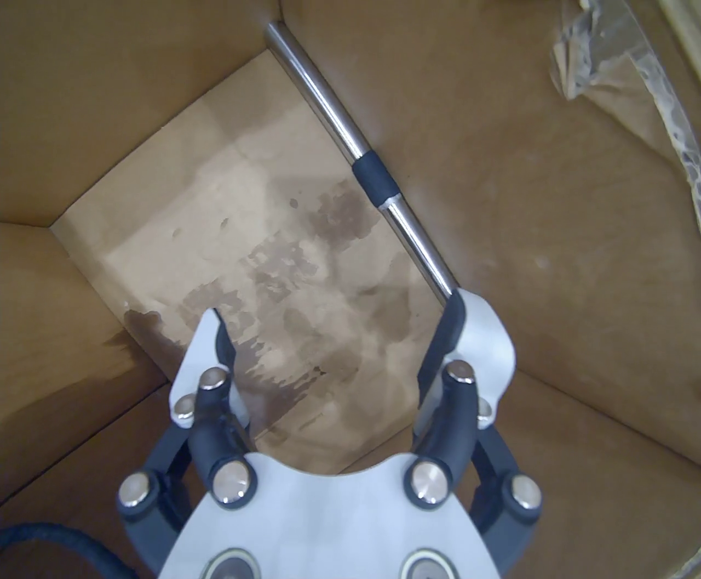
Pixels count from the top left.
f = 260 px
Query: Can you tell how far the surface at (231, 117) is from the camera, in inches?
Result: 7.1 inches
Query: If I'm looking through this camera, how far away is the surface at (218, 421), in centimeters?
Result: 7.1 centimeters
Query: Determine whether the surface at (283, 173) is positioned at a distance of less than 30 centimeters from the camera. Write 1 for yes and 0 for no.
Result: 1
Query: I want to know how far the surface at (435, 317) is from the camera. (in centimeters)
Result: 20.6 centimeters
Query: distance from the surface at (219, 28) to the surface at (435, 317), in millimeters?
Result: 235 millimeters
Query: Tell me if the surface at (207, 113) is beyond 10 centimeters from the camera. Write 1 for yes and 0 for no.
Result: 1
